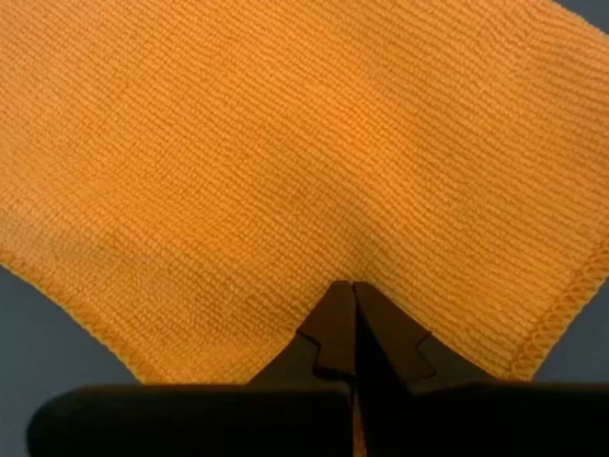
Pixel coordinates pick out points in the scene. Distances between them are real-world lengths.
<question>How far is point column 275, row 229 to point column 471, row 260? Reply in plain English.</question>
<answer>About 5.4 centimeters.</answer>
<question>distance from camera to point column 371, row 137? Reply in plain English.</question>
<answer>That's 11.7 centimeters.</answer>
<question>Say whether point column 275, row 229 is located less than 7.4 centimeters from the camera that shot this. (yes/no)</question>
<answer>no</answer>
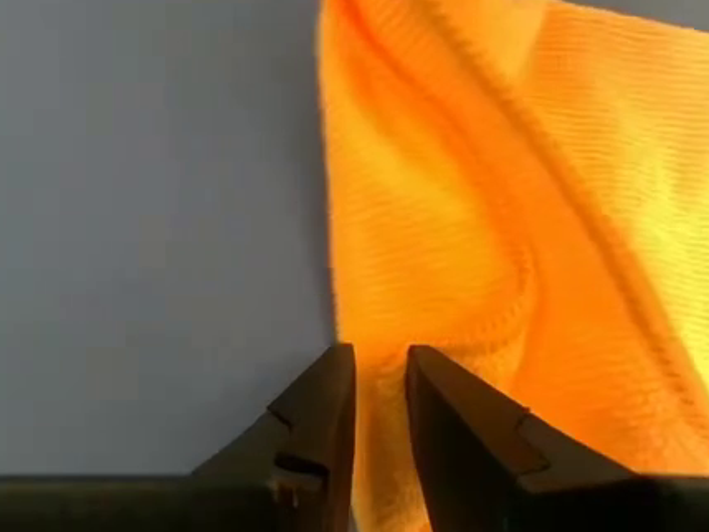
<question>How far is point column 468, row 136 to point column 452, row 200? Reply in plain English.</question>
<answer>About 1.6 centimeters.</answer>
<question>distance from camera to point column 463, row 524? Reply in plain English.</question>
<answer>That's 7.3 centimeters.</answer>
<question>Say whether point column 468, row 136 is located less than 23 centimeters from the camera that shot this. (yes/no)</question>
<answer>yes</answer>
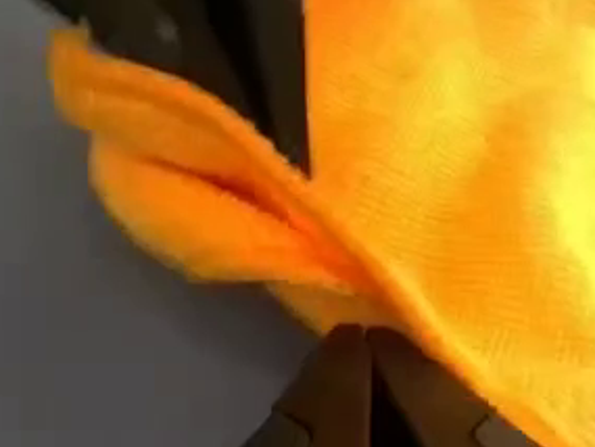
<question>How far is point column 326, row 381 to point column 155, row 328? Reply in plain English.</question>
<answer>About 8.1 centimeters.</answer>
<question>distance from camera to point column 370, row 36? Reply in plain English.</question>
<answer>That's 16.5 centimeters.</answer>
<question>Say whether point column 330, row 132 is located less than 32 centimeters from the camera that shot this. (yes/no)</question>
<answer>yes</answer>
